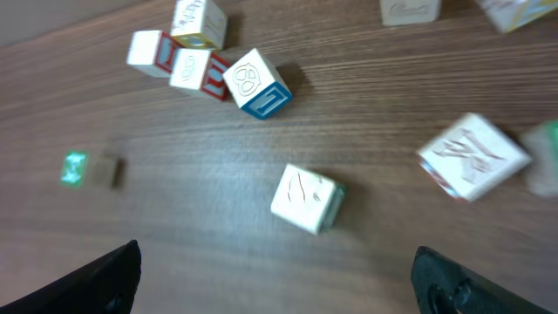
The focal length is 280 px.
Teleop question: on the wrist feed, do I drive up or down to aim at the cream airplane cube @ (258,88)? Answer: up
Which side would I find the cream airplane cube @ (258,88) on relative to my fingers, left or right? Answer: left
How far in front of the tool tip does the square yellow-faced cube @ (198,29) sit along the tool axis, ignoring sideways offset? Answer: 155 mm
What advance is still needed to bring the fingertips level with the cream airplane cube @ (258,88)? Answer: 106 mm
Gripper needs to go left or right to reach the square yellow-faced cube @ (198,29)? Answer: left
